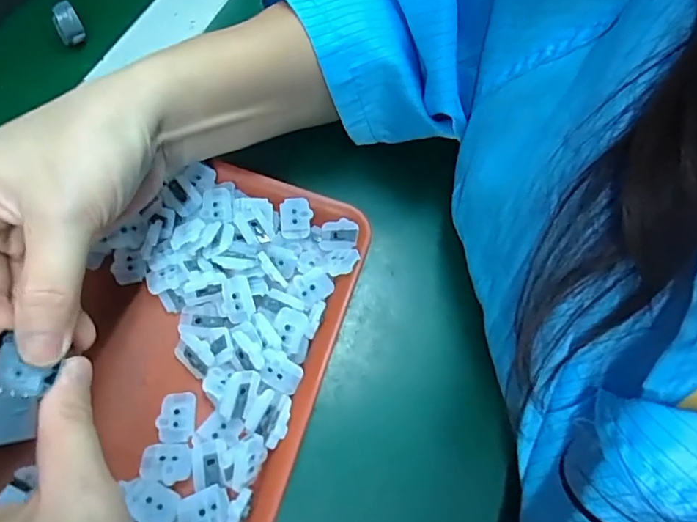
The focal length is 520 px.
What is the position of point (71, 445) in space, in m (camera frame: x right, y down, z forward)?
(-0.085, 0.057, 0.157)

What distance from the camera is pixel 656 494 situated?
0.169 metres

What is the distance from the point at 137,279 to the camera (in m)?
0.259

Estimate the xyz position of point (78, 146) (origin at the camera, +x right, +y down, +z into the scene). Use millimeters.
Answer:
(-96, -41, 174)

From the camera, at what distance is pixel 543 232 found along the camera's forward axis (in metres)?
0.212

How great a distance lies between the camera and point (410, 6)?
0.247 metres

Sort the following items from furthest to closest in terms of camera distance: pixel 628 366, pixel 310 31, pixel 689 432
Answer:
pixel 310 31 → pixel 628 366 → pixel 689 432

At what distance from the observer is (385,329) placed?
311mm

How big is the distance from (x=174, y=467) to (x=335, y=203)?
148 mm

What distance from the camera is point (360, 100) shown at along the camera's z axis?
10.88 inches

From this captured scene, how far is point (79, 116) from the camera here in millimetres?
177

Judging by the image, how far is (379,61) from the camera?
0.258 meters

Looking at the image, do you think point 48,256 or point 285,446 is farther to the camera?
point 285,446

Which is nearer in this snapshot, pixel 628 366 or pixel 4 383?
pixel 4 383

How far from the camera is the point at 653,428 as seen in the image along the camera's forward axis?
17.1 cm

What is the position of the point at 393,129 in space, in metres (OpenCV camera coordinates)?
(0.025, -0.076, 0.297)

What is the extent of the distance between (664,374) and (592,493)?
44mm

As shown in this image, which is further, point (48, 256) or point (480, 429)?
point (480, 429)

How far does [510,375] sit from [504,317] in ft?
0.085

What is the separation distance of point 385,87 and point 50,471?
21.9 centimetres

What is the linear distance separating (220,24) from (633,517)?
375 mm

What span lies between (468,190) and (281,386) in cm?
13.6

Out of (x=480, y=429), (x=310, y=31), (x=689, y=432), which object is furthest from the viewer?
(x=480, y=429)
